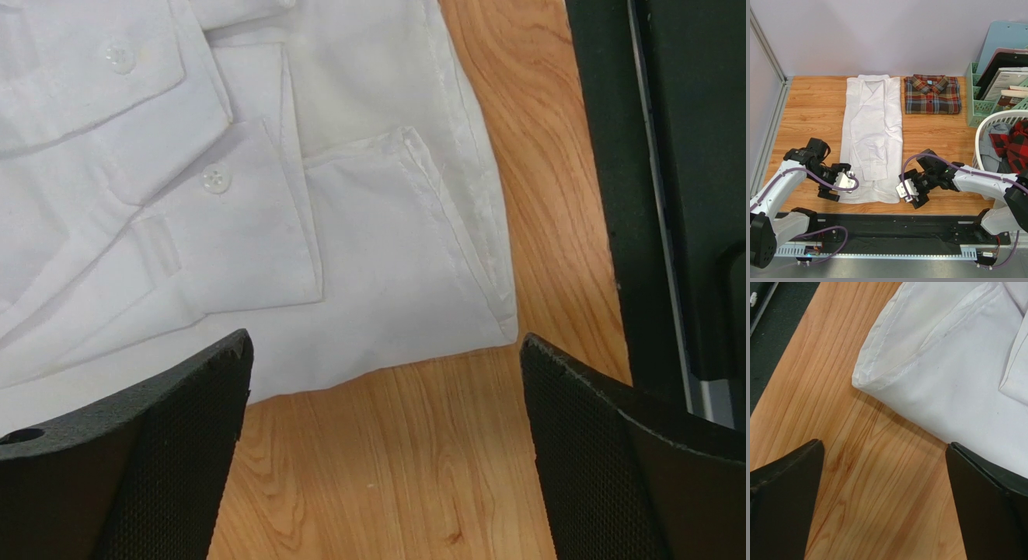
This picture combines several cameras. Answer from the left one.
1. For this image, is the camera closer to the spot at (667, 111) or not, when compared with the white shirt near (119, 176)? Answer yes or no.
yes
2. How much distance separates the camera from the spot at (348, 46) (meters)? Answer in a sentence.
Relative to the camera, the spot at (348, 46) sits at a depth of 0.190m.
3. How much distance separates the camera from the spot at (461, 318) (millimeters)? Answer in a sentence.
The spot at (461, 318) has a depth from the camera of 207mm.
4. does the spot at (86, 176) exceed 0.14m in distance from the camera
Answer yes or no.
yes
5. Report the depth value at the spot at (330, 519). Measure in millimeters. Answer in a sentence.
The camera sees the spot at (330, 519) at a depth of 240mm.
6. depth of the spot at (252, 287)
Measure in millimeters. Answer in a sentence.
The range from the camera to the spot at (252, 287) is 219mm.
